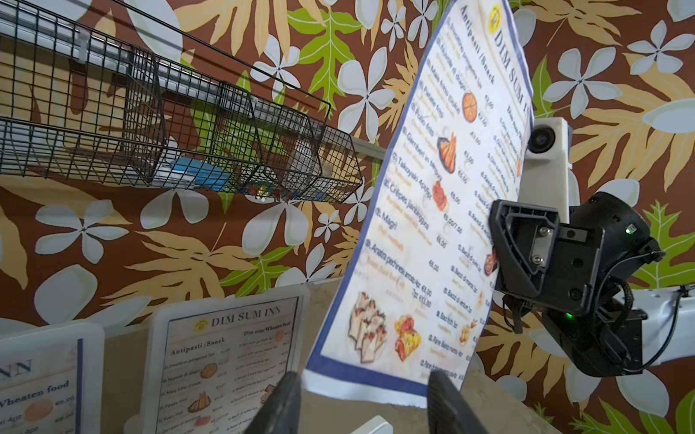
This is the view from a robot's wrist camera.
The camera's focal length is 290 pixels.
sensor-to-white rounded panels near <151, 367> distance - 26.3 cm
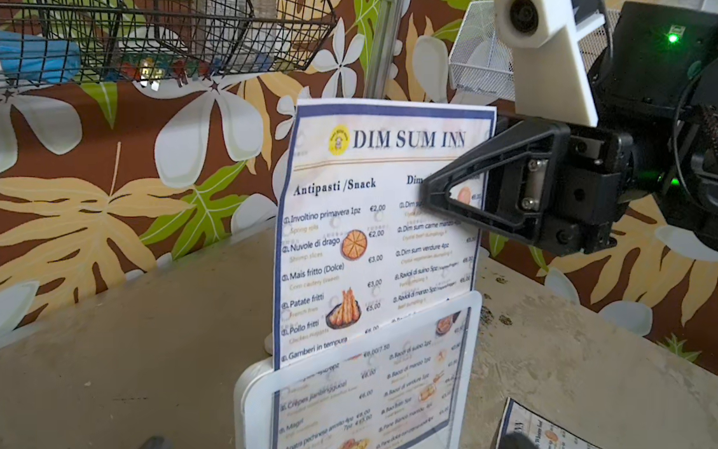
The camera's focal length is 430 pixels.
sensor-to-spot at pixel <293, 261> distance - 18.6 cm
